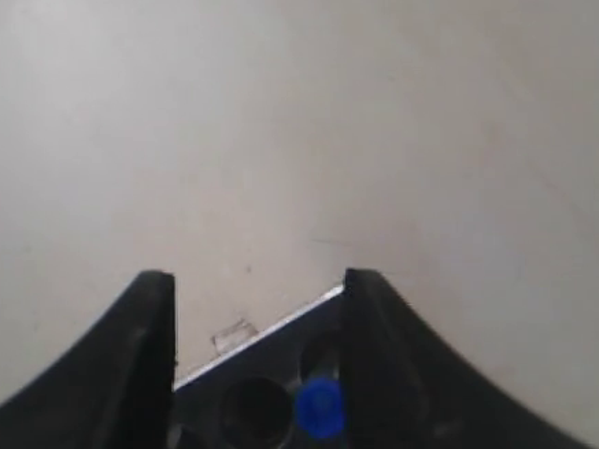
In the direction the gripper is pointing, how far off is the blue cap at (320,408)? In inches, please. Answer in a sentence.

Looking down the gripper's axis, the fingertips are behind the blue cap at (320,408) by 0.9 in.

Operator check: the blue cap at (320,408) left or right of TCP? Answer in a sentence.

To line up with the blue cap at (320,408), the gripper must shift right.

